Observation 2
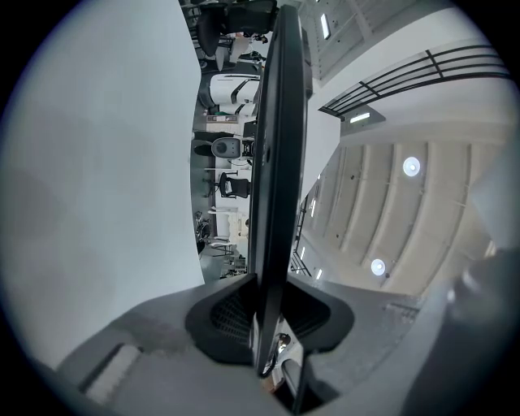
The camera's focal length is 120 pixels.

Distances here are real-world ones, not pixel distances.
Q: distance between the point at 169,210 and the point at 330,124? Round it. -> 422 cm
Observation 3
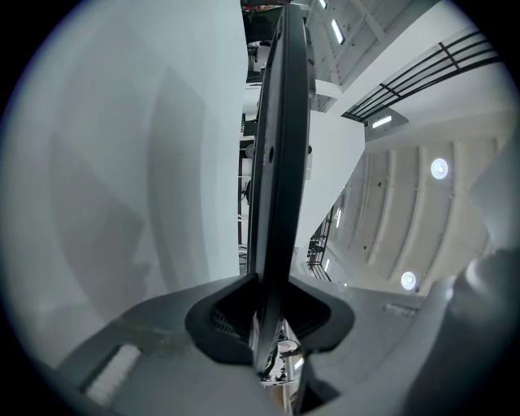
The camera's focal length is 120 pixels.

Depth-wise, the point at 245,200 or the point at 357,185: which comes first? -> the point at 245,200
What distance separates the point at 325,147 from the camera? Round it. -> 275 cm
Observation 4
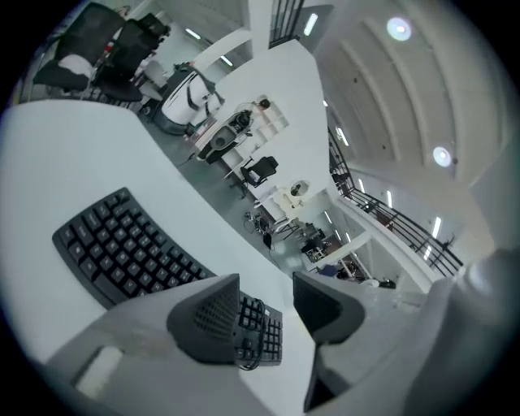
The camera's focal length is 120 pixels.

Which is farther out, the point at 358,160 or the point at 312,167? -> the point at 358,160
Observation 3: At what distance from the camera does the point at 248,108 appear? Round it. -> 176 cm
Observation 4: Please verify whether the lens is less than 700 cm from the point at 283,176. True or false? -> true
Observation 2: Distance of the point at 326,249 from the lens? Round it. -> 621 cm
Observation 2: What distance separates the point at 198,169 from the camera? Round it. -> 204 cm
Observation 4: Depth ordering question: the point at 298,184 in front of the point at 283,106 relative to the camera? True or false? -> false
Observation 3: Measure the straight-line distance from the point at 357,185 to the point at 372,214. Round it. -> 180 cm
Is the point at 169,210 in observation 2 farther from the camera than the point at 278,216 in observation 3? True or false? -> true
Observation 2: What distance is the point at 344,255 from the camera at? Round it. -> 555 cm
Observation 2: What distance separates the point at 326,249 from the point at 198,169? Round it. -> 692 cm
